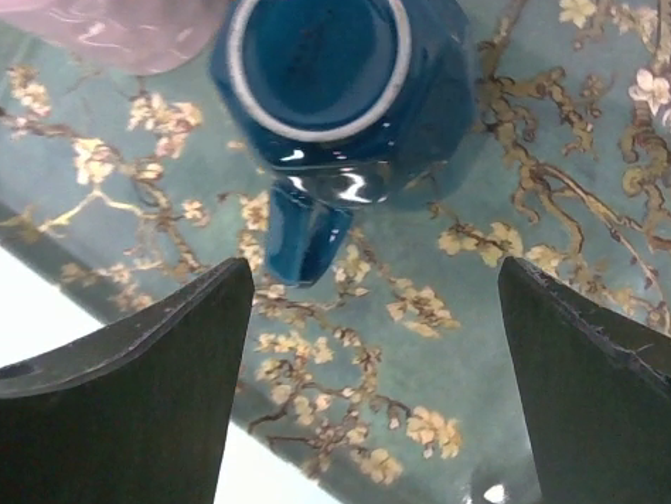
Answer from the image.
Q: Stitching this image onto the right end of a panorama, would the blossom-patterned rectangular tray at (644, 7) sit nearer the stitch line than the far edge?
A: no
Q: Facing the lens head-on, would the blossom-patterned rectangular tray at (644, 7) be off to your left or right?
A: left
